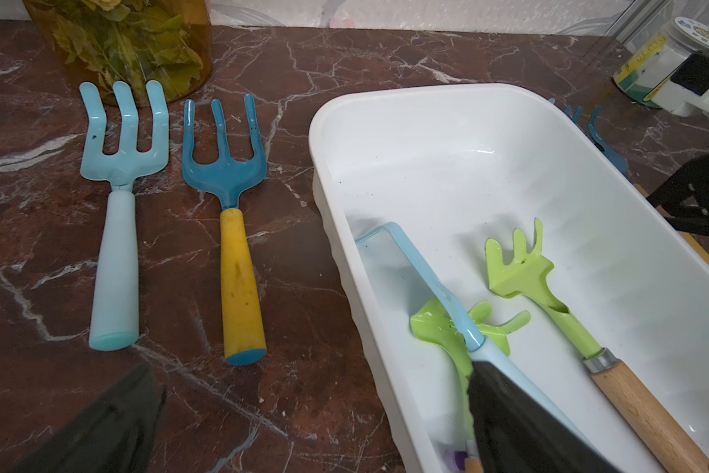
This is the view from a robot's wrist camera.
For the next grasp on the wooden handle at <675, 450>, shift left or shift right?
right
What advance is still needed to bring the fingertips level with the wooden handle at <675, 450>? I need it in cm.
4.7cm
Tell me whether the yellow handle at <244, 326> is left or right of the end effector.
left
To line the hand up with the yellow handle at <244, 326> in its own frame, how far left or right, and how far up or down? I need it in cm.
left by 4.2cm; down by 6.3cm
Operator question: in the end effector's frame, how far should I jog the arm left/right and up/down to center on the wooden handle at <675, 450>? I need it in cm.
right by 23.0cm; down by 13.3cm
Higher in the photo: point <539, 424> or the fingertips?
the fingertips
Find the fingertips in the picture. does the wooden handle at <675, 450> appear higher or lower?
lower
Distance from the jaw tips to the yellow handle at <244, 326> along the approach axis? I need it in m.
0.077m
